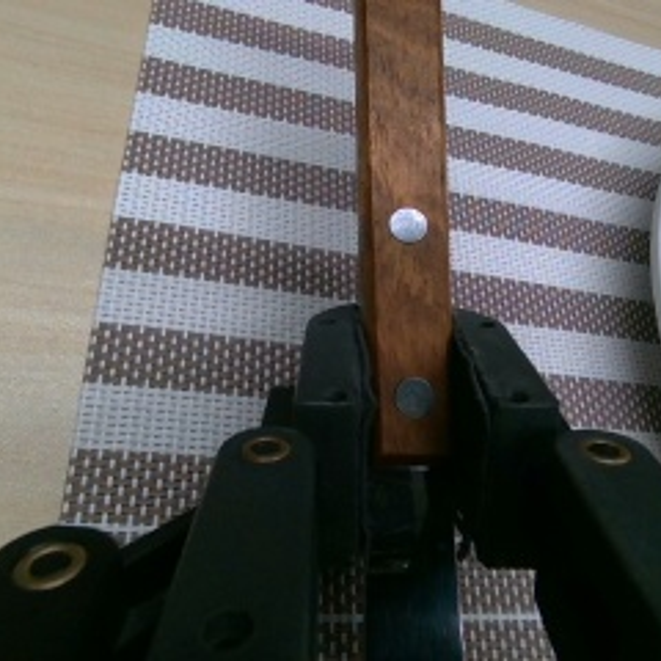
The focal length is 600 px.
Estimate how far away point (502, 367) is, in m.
0.081
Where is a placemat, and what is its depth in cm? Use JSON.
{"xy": [574, 103], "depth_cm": 17.5}
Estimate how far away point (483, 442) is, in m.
0.075
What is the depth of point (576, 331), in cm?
13.6
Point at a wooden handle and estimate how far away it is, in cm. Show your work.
Position in the image: (420, 265)
Opposite edges: (362, 232), (448, 229)
Size in pixels = √((448 − 362)² + (232 − 229)²) = 86 px
Real size ≈ 1.3 cm
Depth = focal length × real size / size in pixels = 600 × 1.3 / 86 = 9.1 cm
